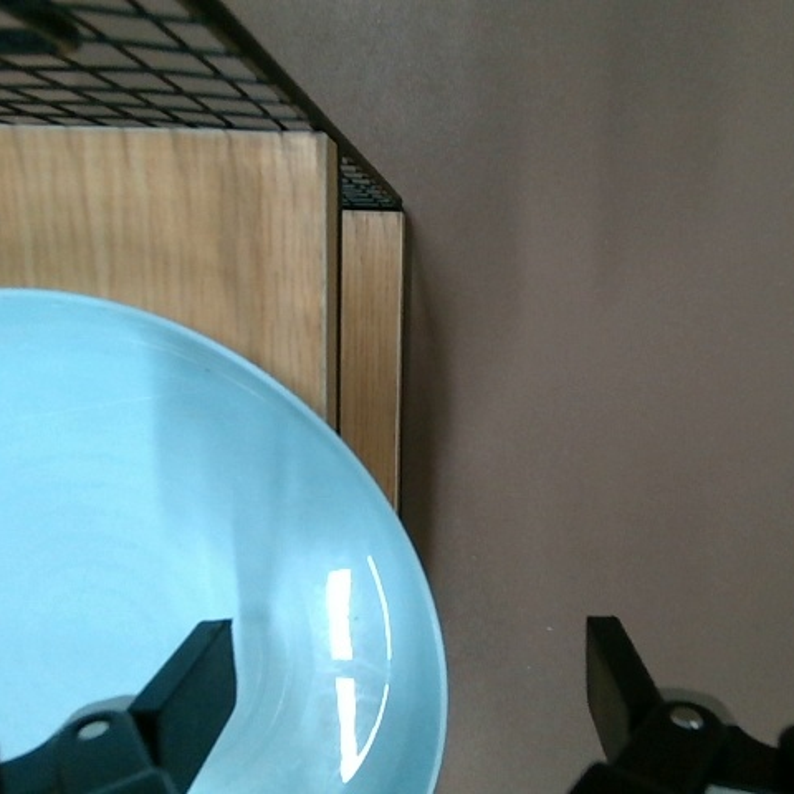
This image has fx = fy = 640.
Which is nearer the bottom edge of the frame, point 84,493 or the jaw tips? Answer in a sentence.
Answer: The jaw tips are nearer the bottom of the frame than point 84,493.
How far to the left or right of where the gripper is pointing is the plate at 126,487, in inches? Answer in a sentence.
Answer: Relative to the jaws, the side-to-side position of the plate at 126,487 is 2.7 in to the left.
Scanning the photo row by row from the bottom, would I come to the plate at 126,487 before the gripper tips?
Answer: No.
